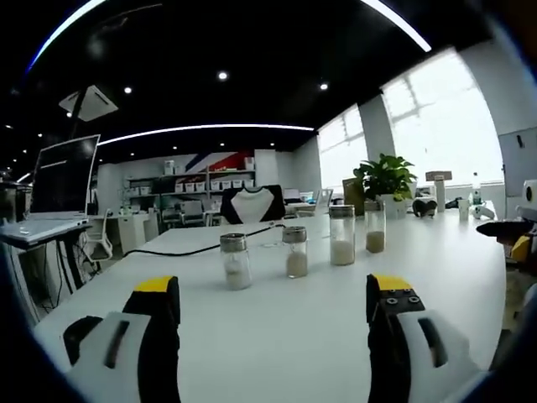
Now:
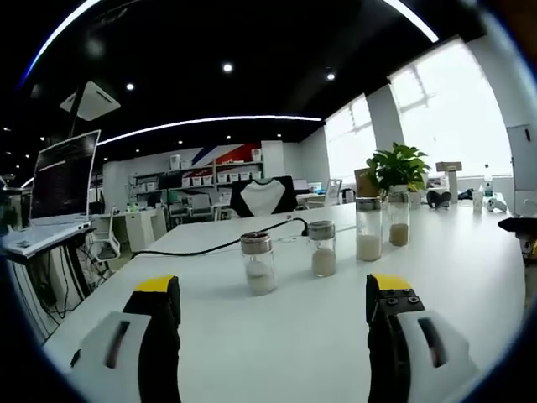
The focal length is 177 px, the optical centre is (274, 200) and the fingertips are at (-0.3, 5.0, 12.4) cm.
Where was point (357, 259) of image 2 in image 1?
[331, 263]
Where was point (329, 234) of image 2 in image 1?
[301, 238]
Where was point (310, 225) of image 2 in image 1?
[284, 229]
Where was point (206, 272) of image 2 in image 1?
[192, 270]
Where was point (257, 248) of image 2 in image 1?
[234, 247]
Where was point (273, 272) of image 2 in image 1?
[247, 270]
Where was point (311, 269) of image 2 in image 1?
[285, 270]
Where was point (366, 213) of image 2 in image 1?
[339, 220]
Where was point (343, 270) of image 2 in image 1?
[316, 273]
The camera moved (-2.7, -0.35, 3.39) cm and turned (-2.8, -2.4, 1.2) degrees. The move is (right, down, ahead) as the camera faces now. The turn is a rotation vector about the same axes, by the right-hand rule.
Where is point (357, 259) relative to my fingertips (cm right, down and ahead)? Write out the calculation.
Same point in image 1: (331, 263)
Lens distortion: too large to triangulate
Depth by eye ~ 31.0 cm
Right of the camera ~ 16.6 cm
Down from the camera ~ 11.6 cm
From the fingertips = (right, down, depth) - fingertips = (16.6, 11.6, 31.0) - (-0.3, 5.0, 12.4) = (16.9, 6.6, 18.6) cm
Would the fingertips close on that exact spot? no
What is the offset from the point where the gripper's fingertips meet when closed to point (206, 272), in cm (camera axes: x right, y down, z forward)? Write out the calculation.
Same point in image 1: (192, 270)
Lens distortion: too large to triangulate
Depth by eye ~ 31.5 cm
Right of the camera ~ -13.6 cm
Down from the camera ~ 14.4 cm
From the fingertips = (right, down, depth) - fingertips = (-13.6, 14.4, 31.5) - (-0.3, 5.0, 12.4) = (-13.3, 9.4, 19.1) cm
Would the fingertips close on that exact spot? no
